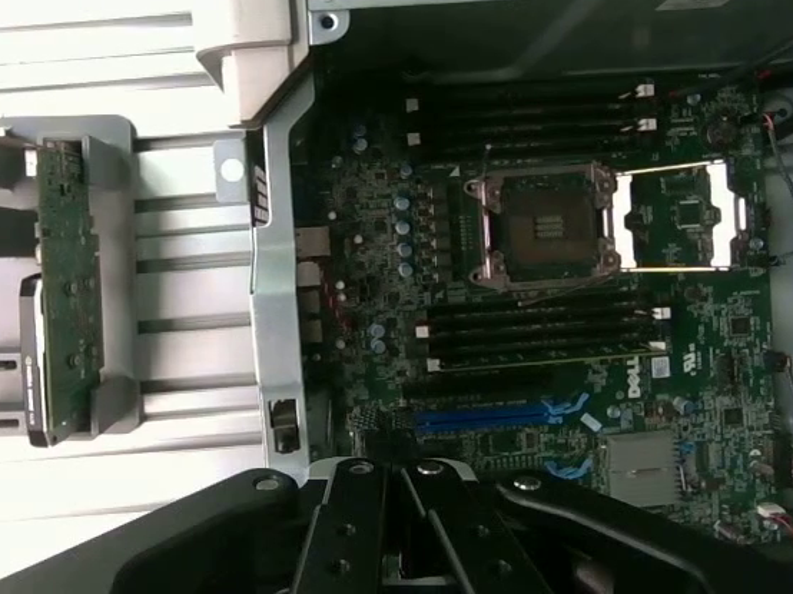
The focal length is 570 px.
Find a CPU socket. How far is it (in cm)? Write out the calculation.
Location: (546, 215)
Opposite edges: (481, 231), (611, 223)
Span in the image = √((611 − 481)² + (231 − 223)²) = 130 px
True span ≈ 8.1 cm
Distance from the camera = focal length × true span / span in the image = 570 × 8.1 / 130 = 35.5 cm
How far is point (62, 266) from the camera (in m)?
0.303
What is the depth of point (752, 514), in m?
0.362
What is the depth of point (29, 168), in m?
0.282
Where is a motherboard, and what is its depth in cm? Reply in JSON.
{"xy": [533, 285], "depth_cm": 35.2}
